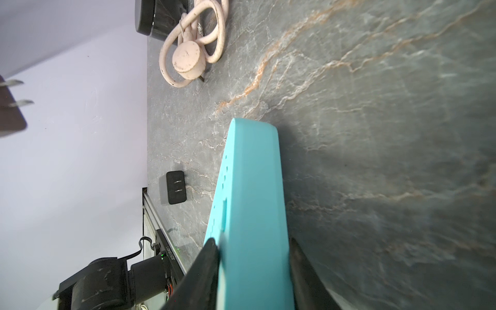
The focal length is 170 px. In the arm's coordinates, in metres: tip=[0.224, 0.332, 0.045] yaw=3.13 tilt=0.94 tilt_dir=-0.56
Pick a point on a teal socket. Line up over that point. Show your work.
Teal socket: at (252, 200)
Spot straight below the gripper: (294, 227)
Error right in the picture ≈ 0.006 m (measured in the arm's xy plane; from this camera angle, the point appears left of the landing spot)
Error up in the picture ≈ 0.027 m
Picture right, in the arm's axes = (cos(yaw), sin(yaw)) = (cos(3.13), sin(3.13)) = (-1.000, 0.012)
Picture up, in the arm's axes = (-sin(yaw), cos(yaw)) = (-0.012, -1.000)
Move = error right × picture right + error up × picture up = 0.006 × (-1.000, 0.012) + 0.027 × (-0.012, -1.000) = (-0.006, -0.027) m
Goal = tip + move = (0.224, 0.332) + (-0.006, -0.027) = (0.218, 0.305) m
Length of the move = √((-0.006)² + (-0.027)²) = 0.028 m
Already lined up (within 0.02 m)? 0.028 ≥ 0.02, so no
